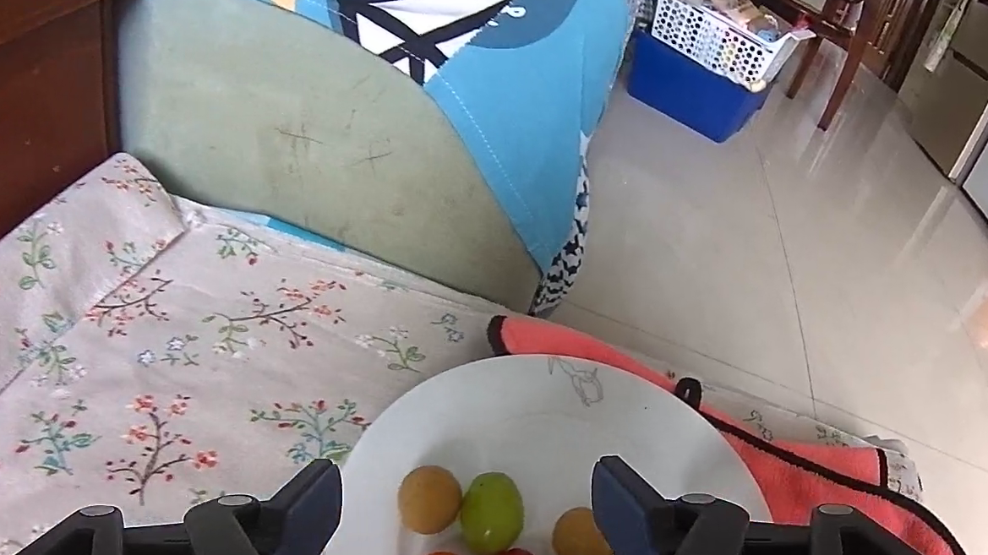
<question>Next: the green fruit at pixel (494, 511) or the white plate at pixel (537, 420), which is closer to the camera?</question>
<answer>the green fruit</answer>
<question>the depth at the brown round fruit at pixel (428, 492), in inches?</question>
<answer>10.0 in</answer>
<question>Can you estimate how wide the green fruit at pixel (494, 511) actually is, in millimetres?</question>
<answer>26 mm</answer>
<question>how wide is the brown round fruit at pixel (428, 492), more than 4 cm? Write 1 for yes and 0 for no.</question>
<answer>0</answer>
